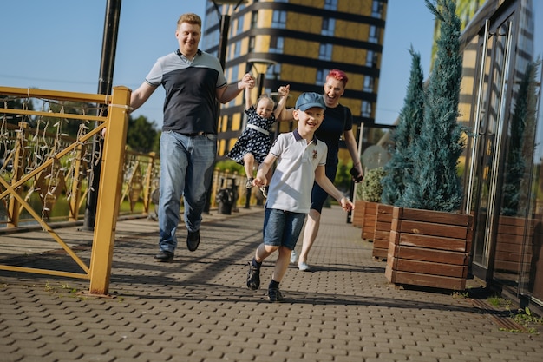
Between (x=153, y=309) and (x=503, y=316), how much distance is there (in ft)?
10.1

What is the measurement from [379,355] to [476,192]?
574 cm

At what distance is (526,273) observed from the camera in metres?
6.85

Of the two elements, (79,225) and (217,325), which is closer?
(217,325)

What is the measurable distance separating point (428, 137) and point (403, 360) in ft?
14.3

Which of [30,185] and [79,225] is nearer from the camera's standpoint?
[30,185]

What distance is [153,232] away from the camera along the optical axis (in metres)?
12.0

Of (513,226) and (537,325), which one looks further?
(513,226)

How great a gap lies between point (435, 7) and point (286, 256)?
392cm

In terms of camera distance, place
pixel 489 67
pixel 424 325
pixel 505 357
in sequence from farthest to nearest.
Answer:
pixel 489 67 → pixel 424 325 → pixel 505 357

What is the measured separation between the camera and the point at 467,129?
838 centimetres

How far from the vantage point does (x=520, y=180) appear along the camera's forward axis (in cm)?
765

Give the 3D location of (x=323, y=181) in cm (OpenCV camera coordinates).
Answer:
(43, 1, 634)

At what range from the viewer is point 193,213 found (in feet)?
24.8

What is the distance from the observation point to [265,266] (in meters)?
8.79

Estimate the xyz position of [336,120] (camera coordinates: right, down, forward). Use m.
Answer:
(0.71, -0.67, 8.47)

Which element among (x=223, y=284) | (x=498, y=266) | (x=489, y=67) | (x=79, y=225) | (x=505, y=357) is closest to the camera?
(x=505, y=357)

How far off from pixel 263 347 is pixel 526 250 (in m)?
3.52

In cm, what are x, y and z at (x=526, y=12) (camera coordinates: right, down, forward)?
(269, -178, 812)

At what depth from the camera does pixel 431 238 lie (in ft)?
25.5

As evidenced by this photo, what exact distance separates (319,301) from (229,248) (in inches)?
178

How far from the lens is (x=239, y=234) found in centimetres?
1422

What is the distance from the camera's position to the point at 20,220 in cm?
983
